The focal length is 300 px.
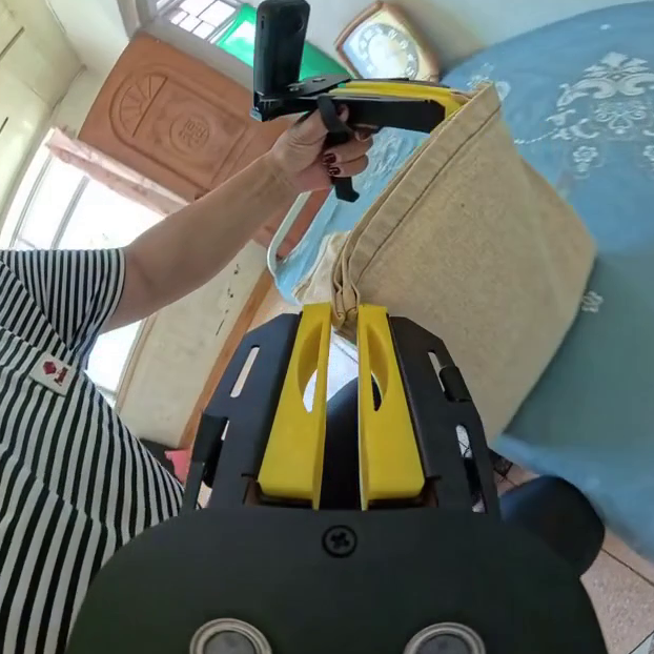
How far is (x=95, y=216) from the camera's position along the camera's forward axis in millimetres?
3179

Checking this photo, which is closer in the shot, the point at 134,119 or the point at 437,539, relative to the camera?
the point at 437,539

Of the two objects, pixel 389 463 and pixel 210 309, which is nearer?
pixel 389 463

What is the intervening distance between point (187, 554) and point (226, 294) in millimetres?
4409

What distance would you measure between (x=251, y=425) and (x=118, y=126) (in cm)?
341.4

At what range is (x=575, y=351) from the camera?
0.955 ft

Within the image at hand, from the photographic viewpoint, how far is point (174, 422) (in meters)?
4.41

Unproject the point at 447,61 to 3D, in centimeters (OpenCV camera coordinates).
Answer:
(54.5, -122.6, 96.3)

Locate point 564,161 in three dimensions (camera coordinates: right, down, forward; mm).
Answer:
(458, -320, 405)

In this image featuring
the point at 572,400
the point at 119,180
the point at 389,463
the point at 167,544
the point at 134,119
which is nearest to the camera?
the point at 167,544

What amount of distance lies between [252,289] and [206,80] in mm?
2803

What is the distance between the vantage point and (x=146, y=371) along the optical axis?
4036mm

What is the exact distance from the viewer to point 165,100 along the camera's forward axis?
2.06 metres

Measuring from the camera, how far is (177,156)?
7.848 feet

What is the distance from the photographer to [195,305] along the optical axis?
4.04m

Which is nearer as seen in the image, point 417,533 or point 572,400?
point 417,533

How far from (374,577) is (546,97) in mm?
926

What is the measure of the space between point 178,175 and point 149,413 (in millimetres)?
3621

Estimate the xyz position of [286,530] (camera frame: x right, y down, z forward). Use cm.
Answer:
(-0.8, 3.8, 4.8)

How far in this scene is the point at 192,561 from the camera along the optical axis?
0.137 ft

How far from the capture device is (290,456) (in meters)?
0.07

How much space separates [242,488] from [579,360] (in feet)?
1.31

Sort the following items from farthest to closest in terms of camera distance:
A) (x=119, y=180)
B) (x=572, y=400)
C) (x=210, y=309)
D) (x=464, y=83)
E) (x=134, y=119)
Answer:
(x=210, y=309) > (x=119, y=180) > (x=134, y=119) > (x=464, y=83) > (x=572, y=400)
